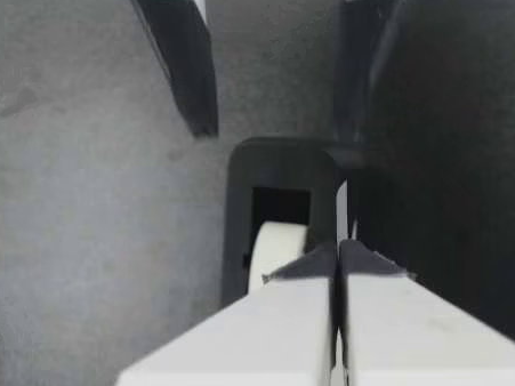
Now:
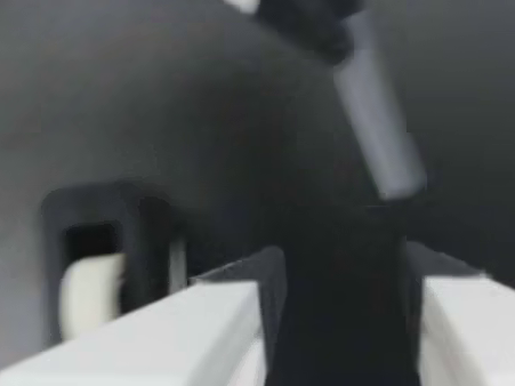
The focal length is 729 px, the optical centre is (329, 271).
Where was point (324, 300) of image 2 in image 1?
[489, 314]
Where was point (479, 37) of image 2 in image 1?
out of view
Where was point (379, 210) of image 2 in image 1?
out of view
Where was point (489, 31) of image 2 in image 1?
out of view
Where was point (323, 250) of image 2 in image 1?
[498, 259]
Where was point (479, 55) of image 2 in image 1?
out of view
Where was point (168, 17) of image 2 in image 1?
out of view
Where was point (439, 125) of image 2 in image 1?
out of view
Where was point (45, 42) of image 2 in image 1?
out of view
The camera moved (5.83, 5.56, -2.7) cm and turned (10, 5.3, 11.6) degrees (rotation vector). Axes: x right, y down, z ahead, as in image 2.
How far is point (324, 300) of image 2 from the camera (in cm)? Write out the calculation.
Match in image 1: (489, 314)
Lens distortion: small
Corrected for the turn = (489, 314) rotated by (-10, -5.3, -11.6) degrees = (441, 415)
Disparity in x = 441 - 324 = 117 px
Pixels from centre = 441 - 329 = 112 px
Depth = (focal length * move right - pixels from centre * move ahead) / disparity = (729 * 5.83 - 112 * (-2.7)) / 117 = (4250.07 - (-302.4)) / 117 = 4552.47 / 117 = 38.9 cm
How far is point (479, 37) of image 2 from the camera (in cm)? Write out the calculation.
Match in image 1: out of view, so can't triangulate
Estimated depth ~ 42.5 cm
